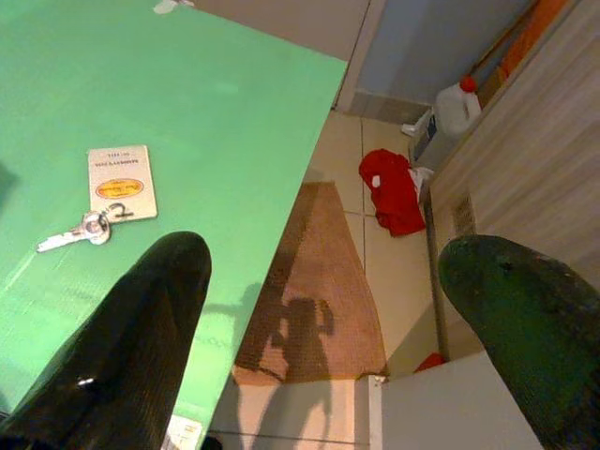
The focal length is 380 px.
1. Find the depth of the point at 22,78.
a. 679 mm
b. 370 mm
b
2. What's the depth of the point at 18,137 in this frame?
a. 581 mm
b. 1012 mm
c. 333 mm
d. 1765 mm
c
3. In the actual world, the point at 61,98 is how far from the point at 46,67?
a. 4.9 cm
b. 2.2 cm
a
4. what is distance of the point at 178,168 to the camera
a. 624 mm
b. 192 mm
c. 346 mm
c
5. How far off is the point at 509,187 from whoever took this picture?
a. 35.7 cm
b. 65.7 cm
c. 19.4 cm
b
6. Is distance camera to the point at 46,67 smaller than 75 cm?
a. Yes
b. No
a
